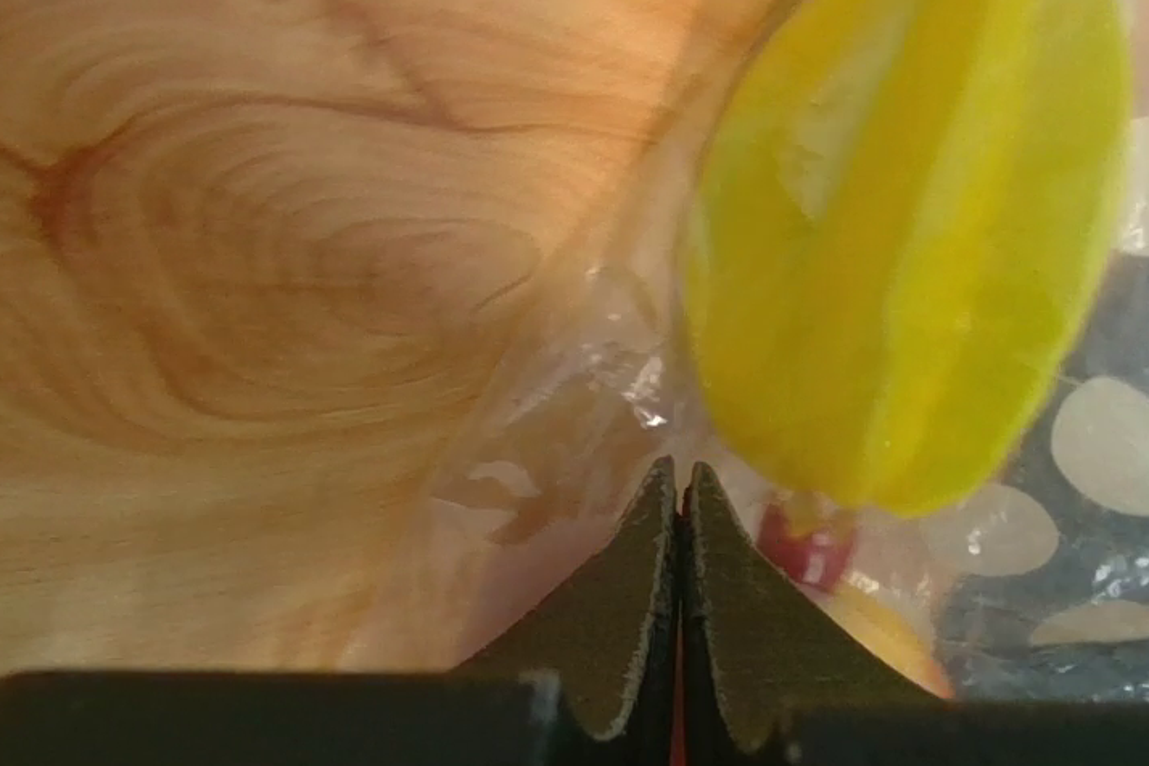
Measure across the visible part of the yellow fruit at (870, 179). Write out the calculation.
Actual span ≈ 5.6 cm
Edges: (714, 133), (1108, 250)
Apparent span = sqrt((1108 - 714)^2 + (250 - 133)^2) = 411 px
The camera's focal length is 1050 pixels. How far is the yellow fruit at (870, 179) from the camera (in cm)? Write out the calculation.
Distance from the camera = focal length * actual span / apparent span = 1050 * 5.6 / 411 = 14.3 cm
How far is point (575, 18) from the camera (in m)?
0.132
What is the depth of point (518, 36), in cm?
12.6
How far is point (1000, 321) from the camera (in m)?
0.138
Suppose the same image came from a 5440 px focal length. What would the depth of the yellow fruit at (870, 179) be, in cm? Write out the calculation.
Distance from the camera = focal length * actual span / apparent span = 5440 * 5.6 / 411 = 74.1 cm
